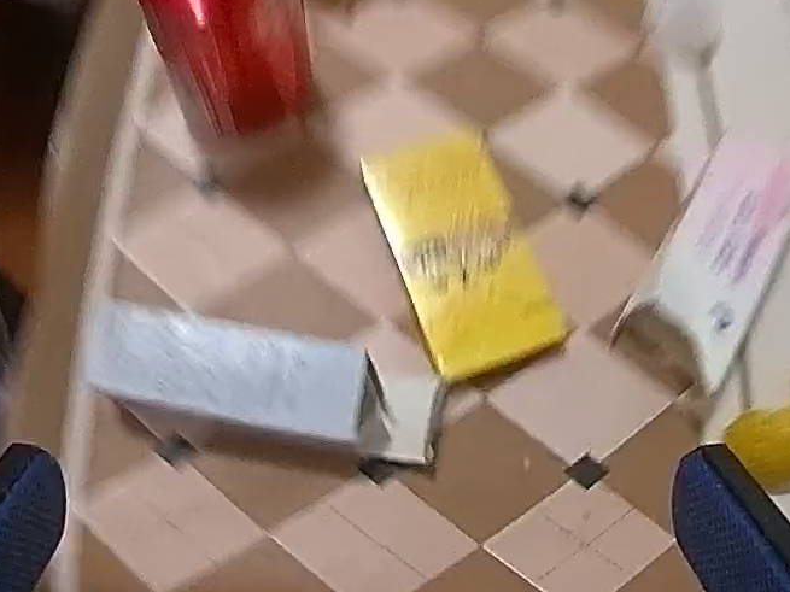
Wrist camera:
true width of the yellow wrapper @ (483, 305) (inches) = 2.0
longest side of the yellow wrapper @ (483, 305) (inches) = 4.0
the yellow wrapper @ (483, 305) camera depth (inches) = 11.6
